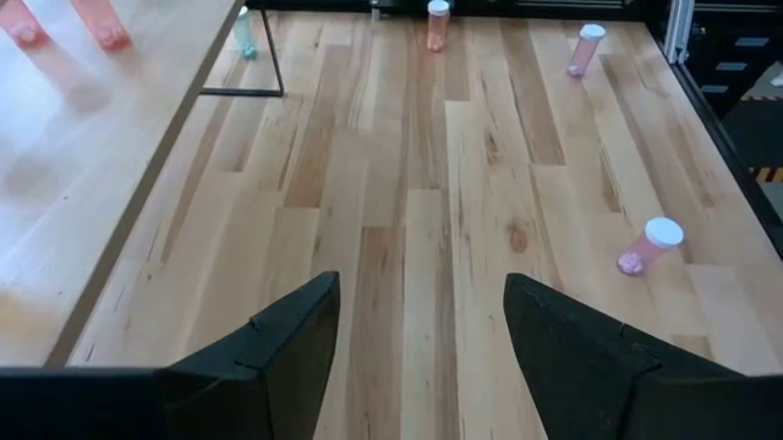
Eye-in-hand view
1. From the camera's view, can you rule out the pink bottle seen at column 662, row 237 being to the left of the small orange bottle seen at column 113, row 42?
yes
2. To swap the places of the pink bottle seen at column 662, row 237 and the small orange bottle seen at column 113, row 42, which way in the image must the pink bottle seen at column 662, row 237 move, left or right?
left
